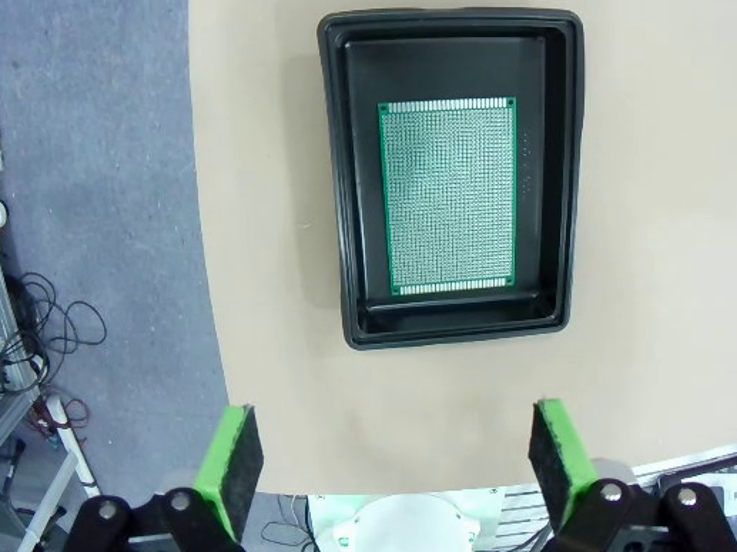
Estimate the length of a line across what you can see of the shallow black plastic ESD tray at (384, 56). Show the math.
Actual size: about 13.4 cm
Edges: (333, 182), (578, 163)
Size in pixels = sqrt((578 - 333)^2 + (182 - 163)^2) = 246 px
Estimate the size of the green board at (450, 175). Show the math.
Actual size: about 11.8 cm
Edges: (446, 101), (457, 290)
Size in pixels = sqrt((457 - 446)^2 + (290 - 101)^2) = 189 px
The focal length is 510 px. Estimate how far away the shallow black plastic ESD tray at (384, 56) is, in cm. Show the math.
Depth = focal length * actual size / size in pixels = 510 * 13.4 / 246 = 27.8 cm
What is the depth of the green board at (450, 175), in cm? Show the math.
Depth = focal length * actual size / size in pixels = 510 * 11.8 / 189 = 31.8 cm
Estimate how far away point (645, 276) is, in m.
0.333
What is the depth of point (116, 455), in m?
1.476
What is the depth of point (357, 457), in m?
0.377
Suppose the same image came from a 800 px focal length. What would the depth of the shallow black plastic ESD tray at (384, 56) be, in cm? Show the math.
Depth = focal length * actual size / size in pixels = 800 * 13.4 / 246 = 43.6 cm
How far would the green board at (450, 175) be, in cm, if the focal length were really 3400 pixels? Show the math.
Depth = focal length * actual size / size in pixels = 3400 * 11.8 / 189 = 212.3 cm
